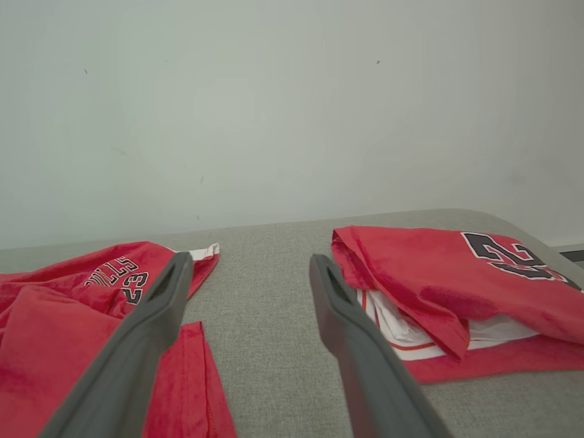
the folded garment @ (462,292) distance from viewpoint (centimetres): 22.4
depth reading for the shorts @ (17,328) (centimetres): 19.4
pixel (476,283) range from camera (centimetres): 24.9
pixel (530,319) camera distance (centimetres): 21.6
